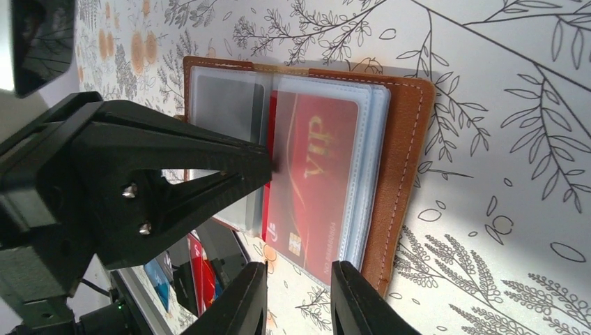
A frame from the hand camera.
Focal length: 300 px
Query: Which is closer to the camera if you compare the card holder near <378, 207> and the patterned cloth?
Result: the patterned cloth
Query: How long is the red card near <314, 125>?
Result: 3.3 inches
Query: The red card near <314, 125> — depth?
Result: 5.2 inches
